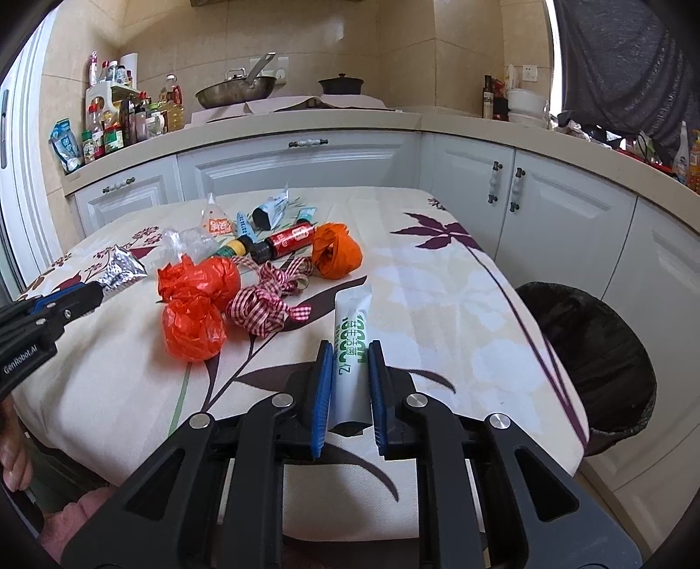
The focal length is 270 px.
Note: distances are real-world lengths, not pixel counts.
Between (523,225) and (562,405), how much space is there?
0.598 meters

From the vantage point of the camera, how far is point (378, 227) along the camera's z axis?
330 millimetres

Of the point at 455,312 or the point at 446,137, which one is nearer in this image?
the point at 455,312

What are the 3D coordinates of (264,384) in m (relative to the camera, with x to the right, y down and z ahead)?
(-0.050, 0.058, 0.141)

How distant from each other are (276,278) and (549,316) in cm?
40.8

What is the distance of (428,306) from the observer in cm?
19.9

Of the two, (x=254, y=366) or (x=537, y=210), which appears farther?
(x=537, y=210)

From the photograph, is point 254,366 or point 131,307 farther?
point 131,307

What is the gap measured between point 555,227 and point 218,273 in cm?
66.0

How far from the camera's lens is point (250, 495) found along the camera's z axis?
0.042m

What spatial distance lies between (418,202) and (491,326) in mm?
301

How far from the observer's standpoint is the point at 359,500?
0.087 meters

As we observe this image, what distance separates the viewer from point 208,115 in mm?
675

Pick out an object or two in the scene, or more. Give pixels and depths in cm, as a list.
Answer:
- white sachet (352,350): 11.7 cm

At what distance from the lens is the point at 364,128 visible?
0.756m

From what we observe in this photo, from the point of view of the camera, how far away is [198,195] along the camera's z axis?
675 millimetres

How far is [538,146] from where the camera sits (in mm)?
442

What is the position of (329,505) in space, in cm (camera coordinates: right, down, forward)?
(-0.9, 9.4, 8.5)
